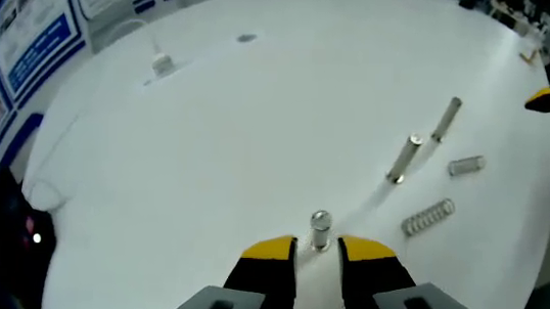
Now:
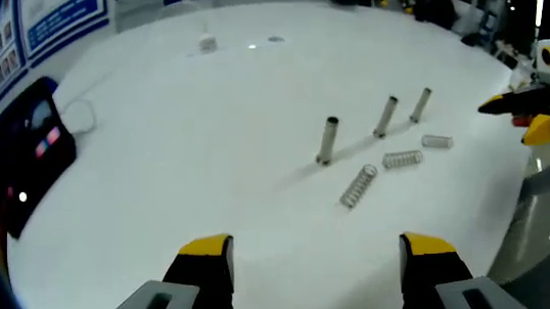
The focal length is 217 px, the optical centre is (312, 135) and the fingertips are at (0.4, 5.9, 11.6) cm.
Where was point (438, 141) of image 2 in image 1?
[466, 166]
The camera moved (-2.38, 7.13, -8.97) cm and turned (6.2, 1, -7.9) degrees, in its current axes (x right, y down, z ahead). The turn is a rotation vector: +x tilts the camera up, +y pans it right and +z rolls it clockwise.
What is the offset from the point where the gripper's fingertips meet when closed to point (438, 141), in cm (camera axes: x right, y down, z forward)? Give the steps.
Same point in image 1: (466, 166)
Lens distortion: too large to triangulate
Depth by eye: about 27.7 cm
Right of the camera: about 18.1 cm
Down from the camera: about 0.8 cm
From the fingertips = (right, down, depth) - fingertips = (18.1, 0.8, 27.7) - (0.4, 5.9, 11.6) = (17.7, -5.1, 16.1) cm
Would the fingertips close on that exact spot? no
